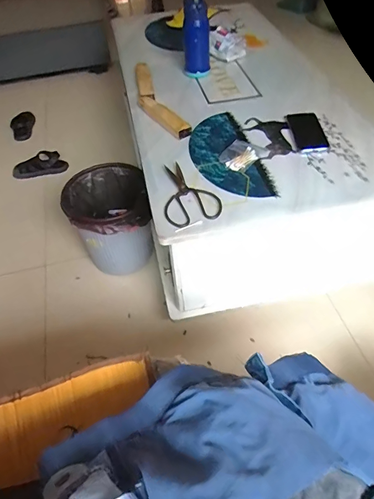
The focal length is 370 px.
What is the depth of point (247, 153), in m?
0.866
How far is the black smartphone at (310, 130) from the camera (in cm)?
92.8
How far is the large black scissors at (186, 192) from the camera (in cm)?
79.3
